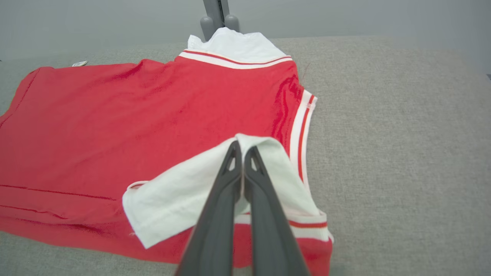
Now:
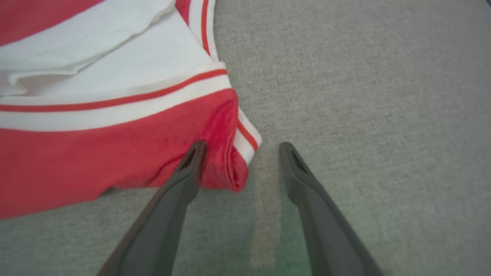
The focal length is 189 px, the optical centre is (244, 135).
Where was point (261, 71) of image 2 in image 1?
[334, 188]
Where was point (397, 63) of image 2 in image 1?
[434, 198]
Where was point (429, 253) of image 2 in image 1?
out of view
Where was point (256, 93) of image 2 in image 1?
[330, 204]
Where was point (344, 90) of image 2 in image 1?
[391, 214]
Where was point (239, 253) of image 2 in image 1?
out of view
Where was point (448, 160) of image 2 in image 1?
out of view
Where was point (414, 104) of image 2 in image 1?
[442, 233]
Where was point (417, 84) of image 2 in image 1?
[447, 218]
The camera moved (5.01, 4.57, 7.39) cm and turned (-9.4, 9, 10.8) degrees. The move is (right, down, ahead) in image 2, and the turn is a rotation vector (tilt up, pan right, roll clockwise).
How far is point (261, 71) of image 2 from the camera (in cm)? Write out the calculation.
In image 1: (334, 188)
Lens distortion: small
Without the rotation = (334, 188) rotated by (9.4, -9, -10.8) degrees = (303, 140)
Shift in y = 140 - 71 = 69 px
Pixels from centre = 140 - 135 = 5 px
Depth = (focal length × move down - pixels from centre × move ahead) / shift = (189 × 4.57 - 5 × 7.39) / 69 = (863.73 - 36.95) / 69 = 826.78 / 69 = 12.0 cm
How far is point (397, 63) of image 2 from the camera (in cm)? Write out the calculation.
In image 1: (434, 198)
Lens distortion: too large to triangulate
Estimated depth ≈ 12.1 cm
